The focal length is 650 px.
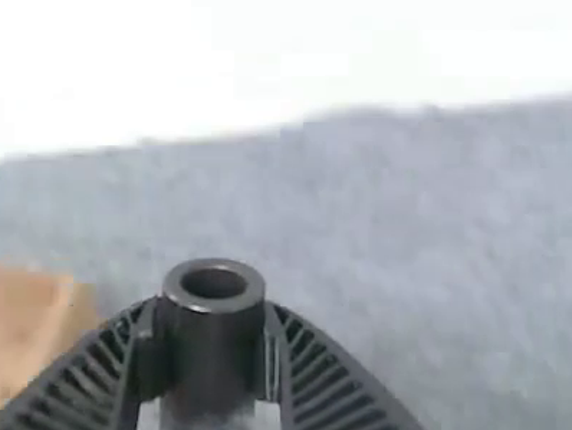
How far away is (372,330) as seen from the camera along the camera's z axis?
337 mm

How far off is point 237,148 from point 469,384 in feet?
0.662

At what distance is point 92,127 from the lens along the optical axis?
1.394 feet

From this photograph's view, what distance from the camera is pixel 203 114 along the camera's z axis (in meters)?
0.425

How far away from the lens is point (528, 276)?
1.175 feet

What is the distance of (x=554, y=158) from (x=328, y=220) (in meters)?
0.146

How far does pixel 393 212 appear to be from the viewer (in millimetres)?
390

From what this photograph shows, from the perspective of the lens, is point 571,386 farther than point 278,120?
No

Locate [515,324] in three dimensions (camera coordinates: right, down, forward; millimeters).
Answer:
(112, 53, 337)

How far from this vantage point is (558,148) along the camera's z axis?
41.9 cm

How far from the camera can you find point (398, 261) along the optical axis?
14.45 inches

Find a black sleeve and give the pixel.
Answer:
(210, 332)

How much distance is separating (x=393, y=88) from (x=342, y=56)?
4.3 centimetres

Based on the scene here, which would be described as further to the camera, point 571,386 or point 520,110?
point 520,110

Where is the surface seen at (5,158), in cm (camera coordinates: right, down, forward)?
(-19.2, -3.8, 43.1)

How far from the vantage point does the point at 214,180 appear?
407mm

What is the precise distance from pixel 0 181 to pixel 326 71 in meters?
0.225
